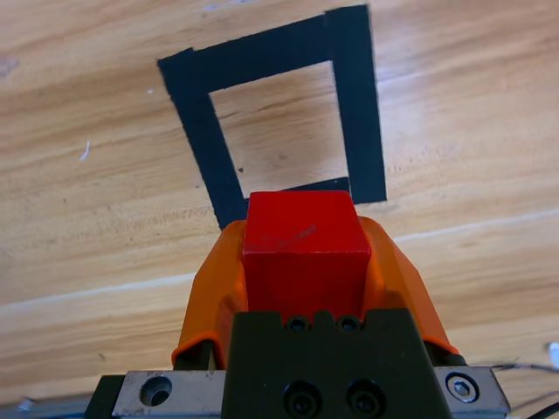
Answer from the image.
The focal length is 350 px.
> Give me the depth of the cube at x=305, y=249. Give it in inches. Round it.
~4 in
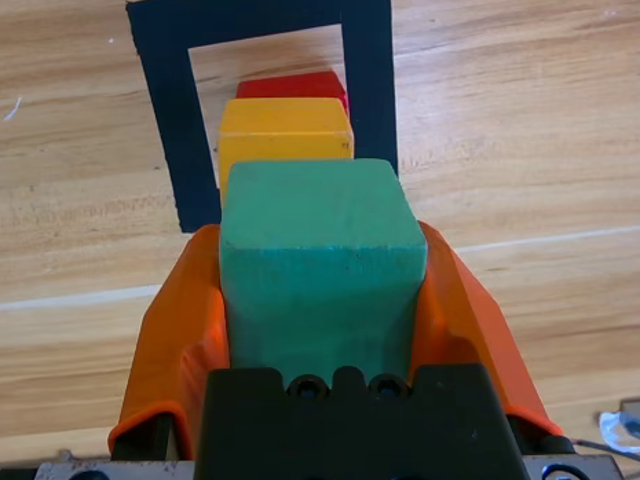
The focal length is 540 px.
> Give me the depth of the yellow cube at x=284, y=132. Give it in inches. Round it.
~6 in
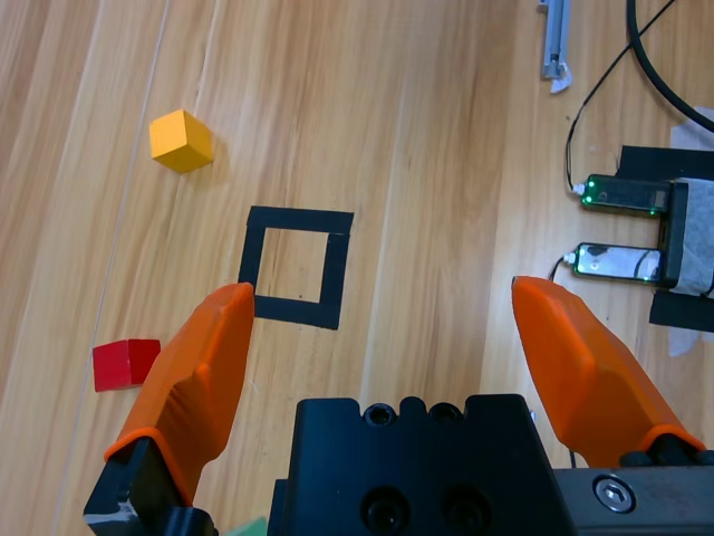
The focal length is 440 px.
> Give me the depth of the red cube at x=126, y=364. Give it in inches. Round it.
~15 in
